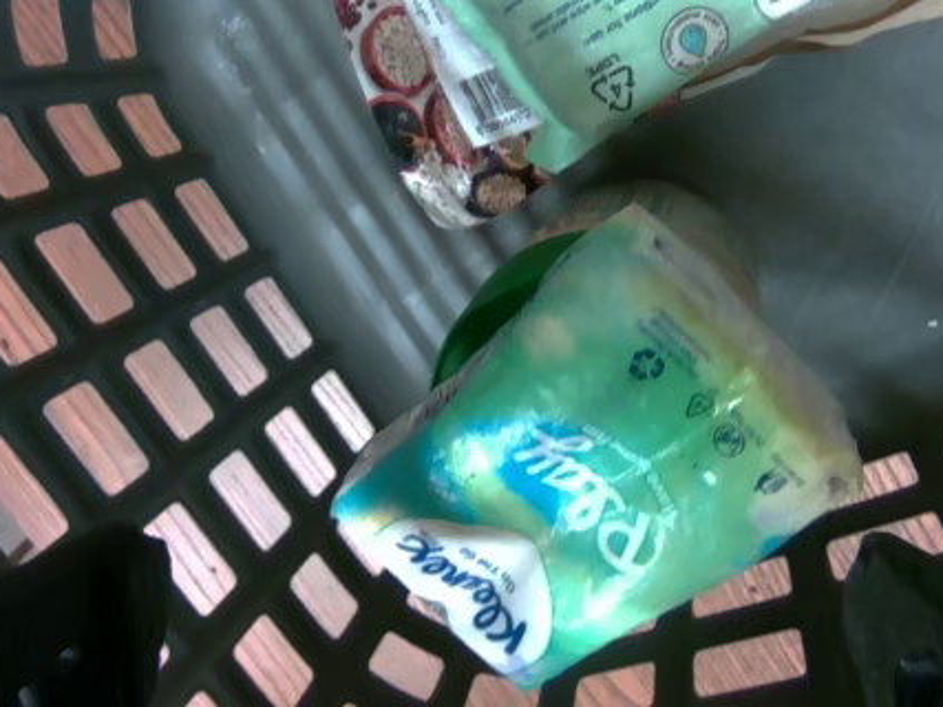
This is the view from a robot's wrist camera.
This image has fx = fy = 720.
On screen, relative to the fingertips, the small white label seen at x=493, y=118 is higher.
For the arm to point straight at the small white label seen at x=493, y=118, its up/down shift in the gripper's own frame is 0.04m up.
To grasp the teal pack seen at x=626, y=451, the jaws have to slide right.
